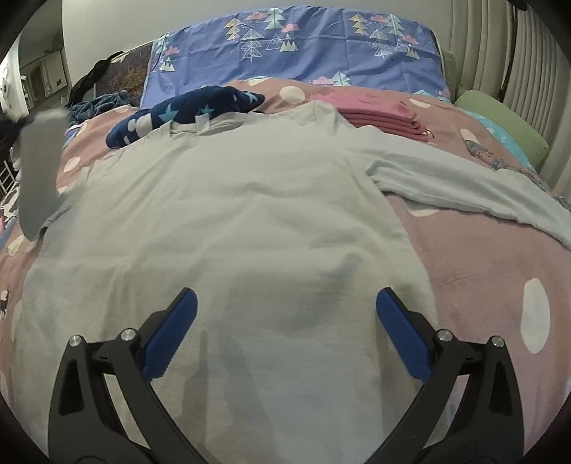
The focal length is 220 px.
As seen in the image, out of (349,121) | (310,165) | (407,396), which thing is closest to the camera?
(407,396)

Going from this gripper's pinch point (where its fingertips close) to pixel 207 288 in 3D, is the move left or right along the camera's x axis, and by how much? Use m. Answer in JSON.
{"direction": "left", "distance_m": 0.054}

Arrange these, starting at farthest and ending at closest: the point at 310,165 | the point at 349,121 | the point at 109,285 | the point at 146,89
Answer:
1. the point at 146,89
2. the point at 349,121
3. the point at 310,165
4. the point at 109,285

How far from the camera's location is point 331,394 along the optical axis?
95 millimetres

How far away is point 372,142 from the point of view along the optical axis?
0.770 feet

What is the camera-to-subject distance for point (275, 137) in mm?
275

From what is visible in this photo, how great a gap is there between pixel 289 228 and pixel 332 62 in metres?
0.940

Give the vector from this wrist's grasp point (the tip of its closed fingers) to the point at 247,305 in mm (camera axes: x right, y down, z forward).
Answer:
(-25, 13, 3)

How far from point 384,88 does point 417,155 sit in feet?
2.573

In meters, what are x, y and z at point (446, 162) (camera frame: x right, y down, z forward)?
(0.186, -0.075, 0.196)

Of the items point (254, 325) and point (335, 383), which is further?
point (254, 325)

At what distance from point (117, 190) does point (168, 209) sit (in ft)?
0.398

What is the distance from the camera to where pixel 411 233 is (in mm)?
152

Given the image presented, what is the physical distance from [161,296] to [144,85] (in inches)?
44.55

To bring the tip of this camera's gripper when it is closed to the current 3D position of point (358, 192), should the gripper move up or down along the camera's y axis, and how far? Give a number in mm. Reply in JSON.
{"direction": "up", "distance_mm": 67}

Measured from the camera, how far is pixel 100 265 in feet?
0.499

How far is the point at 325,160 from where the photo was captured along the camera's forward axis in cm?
22.1

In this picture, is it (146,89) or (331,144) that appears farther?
(146,89)

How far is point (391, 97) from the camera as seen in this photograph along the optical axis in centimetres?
53.1

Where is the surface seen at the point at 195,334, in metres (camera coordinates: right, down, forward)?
(-0.057, 0.068, 0.120)

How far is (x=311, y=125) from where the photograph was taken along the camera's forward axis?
0.287 meters

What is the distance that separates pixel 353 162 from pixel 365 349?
0.539 ft

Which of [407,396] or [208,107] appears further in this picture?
[208,107]

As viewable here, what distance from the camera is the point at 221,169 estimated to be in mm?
234

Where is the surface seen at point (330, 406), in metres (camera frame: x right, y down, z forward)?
(0.025, 0.100, 0.090)

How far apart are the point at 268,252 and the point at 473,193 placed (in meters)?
0.224

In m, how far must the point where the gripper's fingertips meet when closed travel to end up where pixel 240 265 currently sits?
0.040
